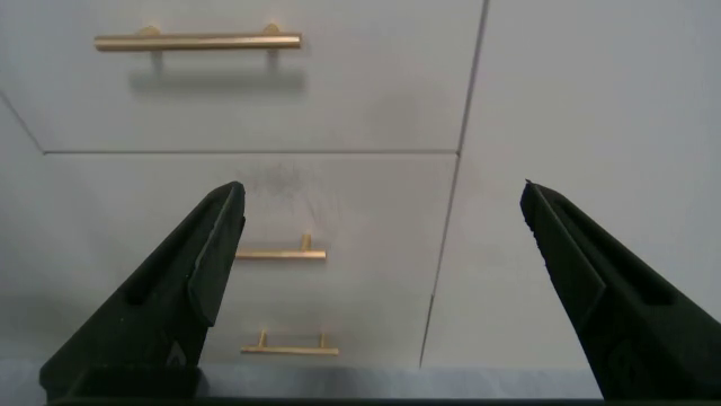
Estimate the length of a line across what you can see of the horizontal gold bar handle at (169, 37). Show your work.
Actual size ≈ 13.8 cm
Edges: (95, 39), (301, 36)
Apparent size = √((301 - 95)² + (39 - 36)²) = 206 px
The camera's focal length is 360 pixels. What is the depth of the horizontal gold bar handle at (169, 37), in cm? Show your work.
Distance = focal length × actual size / apparent size = 360 × 13.8 / 206 = 24.1 cm
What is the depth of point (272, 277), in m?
0.467
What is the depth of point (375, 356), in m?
0.626
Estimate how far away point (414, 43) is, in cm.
26.1
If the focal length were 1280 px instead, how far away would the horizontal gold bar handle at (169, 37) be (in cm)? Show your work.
Distance = focal length × actual size / apparent size = 1280 × 13.8 / 206 = 85.7 cm
